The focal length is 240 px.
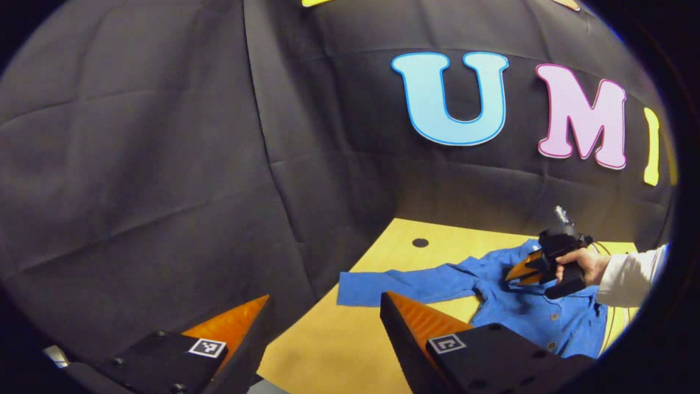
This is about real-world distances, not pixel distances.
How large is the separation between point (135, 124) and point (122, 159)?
0.374 feet

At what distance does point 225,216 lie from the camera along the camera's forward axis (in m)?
0.657

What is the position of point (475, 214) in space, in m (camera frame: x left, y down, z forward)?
(-0.432, 0.069, 0.725)

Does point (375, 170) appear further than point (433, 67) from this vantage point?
Yes

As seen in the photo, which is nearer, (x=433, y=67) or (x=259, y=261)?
(x=433, y=67)

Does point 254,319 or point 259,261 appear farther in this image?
point 259,261

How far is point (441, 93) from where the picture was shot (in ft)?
1.893

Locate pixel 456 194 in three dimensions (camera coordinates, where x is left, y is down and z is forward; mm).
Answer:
(-354, -7, 726)

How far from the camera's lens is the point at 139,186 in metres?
0.435

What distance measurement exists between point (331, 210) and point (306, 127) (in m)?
0.374

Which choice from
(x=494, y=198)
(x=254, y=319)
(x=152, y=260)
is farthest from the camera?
(x=494, y=198)

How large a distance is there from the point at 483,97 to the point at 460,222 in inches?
18.80

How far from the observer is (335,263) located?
0.996 metres

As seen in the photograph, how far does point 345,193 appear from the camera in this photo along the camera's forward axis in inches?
36.47

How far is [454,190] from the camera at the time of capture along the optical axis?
0.721 m

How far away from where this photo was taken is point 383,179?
2.745 feet

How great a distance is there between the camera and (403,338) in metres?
0.094

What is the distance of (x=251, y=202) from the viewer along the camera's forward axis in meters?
0.724

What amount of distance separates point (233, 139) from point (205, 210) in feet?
0.875

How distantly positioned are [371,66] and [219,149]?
549mm

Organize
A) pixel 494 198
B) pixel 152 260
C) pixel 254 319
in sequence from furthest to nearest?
1. pixel 494 198
2. pixel 152 260
3. pixel 254 319

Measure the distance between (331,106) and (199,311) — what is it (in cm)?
92.4

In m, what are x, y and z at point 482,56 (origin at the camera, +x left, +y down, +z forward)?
(-0.379, -0.429, 0.459)
